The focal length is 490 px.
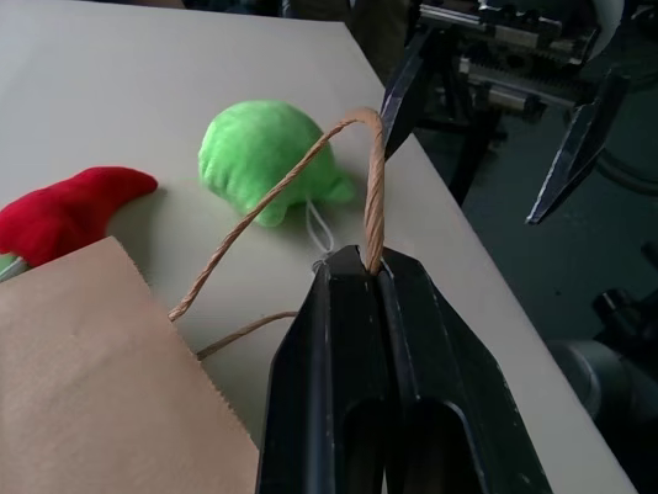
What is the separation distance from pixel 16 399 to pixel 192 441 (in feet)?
0.174

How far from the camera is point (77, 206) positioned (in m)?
0.244

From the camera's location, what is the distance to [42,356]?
0.494 feet

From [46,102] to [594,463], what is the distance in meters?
0.431

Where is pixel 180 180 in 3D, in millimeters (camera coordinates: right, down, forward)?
(-100, -45, 326)

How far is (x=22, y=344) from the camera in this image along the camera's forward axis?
15.3 cm

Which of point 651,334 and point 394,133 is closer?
point 394,133

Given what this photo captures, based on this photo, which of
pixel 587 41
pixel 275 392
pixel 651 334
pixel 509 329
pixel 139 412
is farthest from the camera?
pixel 651 334

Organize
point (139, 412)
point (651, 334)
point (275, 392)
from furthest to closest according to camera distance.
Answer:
point (651, 334)
point (139, 412)
point (275, 392)

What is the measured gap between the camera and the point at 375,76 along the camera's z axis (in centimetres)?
49.7

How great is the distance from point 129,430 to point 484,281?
0.712 ft

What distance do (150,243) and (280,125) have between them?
0.337 feet

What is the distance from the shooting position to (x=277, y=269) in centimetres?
27.7

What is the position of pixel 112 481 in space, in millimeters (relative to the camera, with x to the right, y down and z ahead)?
(-55, 60, 123)

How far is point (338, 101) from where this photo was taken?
443mm

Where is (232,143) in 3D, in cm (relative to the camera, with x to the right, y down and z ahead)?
(-5.6, -6.0, 27.8)

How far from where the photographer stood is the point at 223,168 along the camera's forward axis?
0.277 metres

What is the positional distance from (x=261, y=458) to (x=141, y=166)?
306mm

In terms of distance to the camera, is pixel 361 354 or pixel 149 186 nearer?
pixel 361 354

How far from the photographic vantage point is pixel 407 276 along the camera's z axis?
77mm

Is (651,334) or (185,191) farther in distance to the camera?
(651,334)

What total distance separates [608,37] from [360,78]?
0.309m

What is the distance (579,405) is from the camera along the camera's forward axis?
238 millimetres
